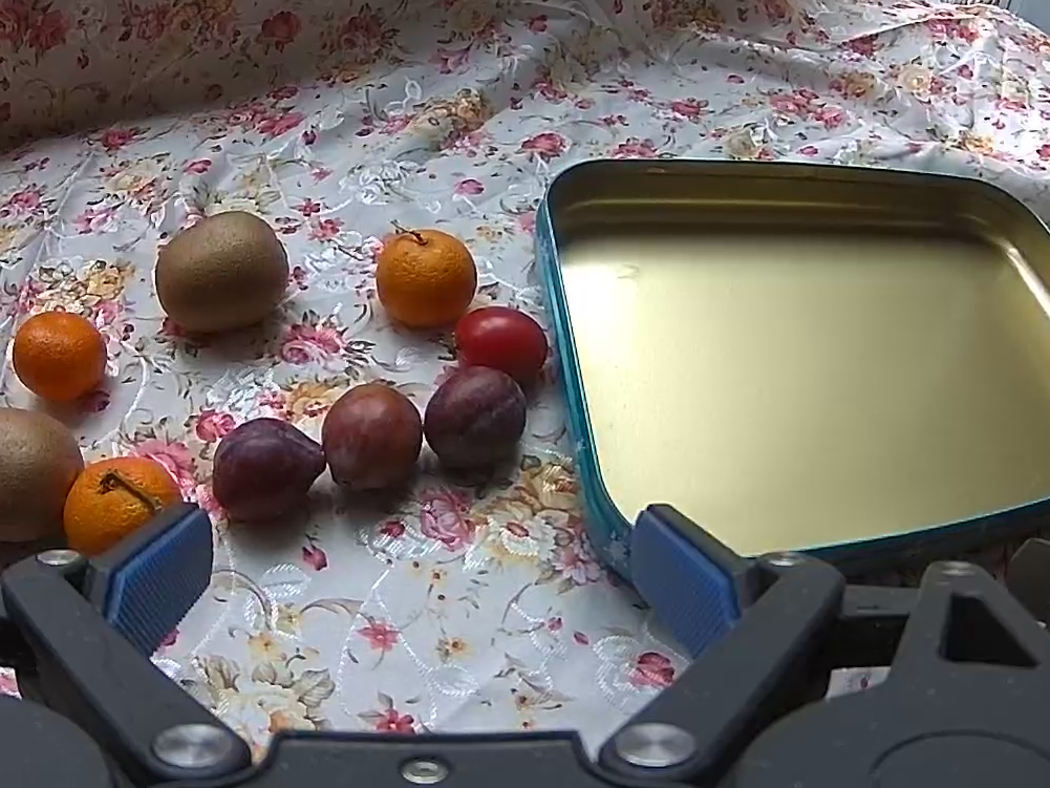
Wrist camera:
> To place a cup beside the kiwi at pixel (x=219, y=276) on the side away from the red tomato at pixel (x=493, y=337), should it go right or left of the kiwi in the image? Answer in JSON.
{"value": "left"}
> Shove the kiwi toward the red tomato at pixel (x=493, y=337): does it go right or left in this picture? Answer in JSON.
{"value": "right"}
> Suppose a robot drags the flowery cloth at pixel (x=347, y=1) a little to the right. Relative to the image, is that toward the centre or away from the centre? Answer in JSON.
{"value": "toward the centre"}
